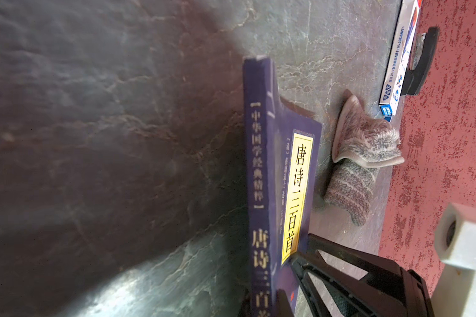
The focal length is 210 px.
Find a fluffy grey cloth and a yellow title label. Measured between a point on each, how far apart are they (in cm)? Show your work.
Fluffy grey cloth: at (366, 138), depth: about 20.2 cm
Yellow title label: at (303, 141), depth: about 14.7 cm
Offset in the image plane: about 7.1 cm
Depth offset = 20.2 - 14.7 = 5.5 cm
Straight-line distance = sqrt(offset in the image plane^2 + depth offset^2) = sqrt(7.1^2 + 5.5^2) = 9.0 cm
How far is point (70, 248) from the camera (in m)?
0.075
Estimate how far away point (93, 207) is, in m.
0.078
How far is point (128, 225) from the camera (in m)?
0.088
